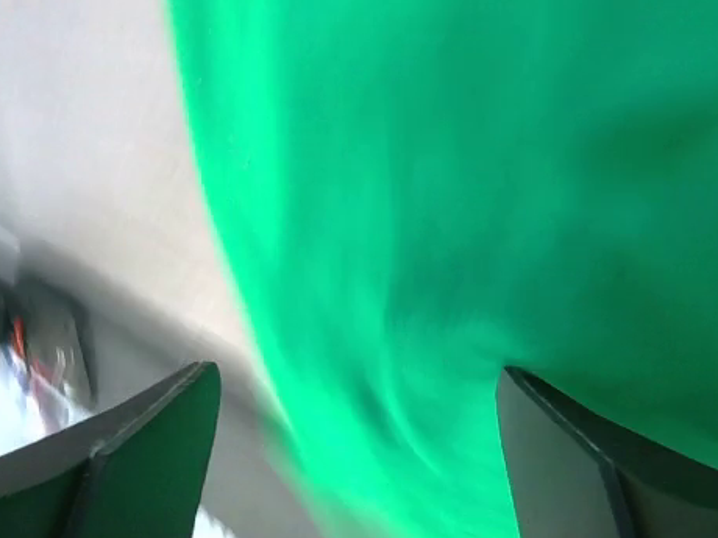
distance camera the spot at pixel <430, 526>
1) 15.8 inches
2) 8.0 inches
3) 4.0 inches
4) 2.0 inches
2
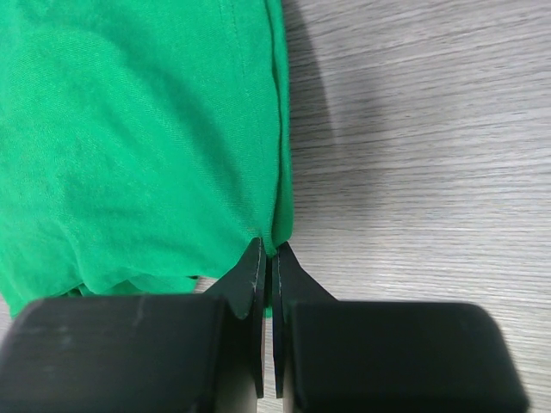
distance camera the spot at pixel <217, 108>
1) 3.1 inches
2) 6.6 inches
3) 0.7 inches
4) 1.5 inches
2
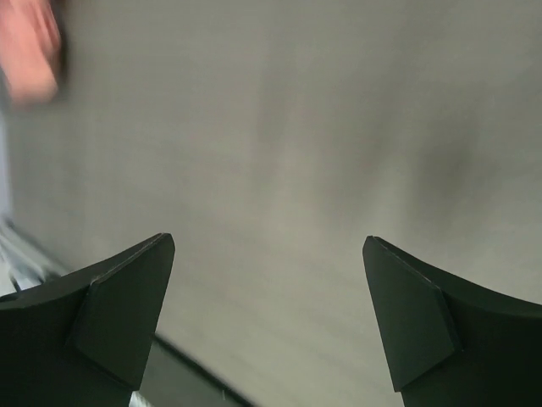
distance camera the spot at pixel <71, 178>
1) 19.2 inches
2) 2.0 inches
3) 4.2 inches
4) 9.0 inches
1
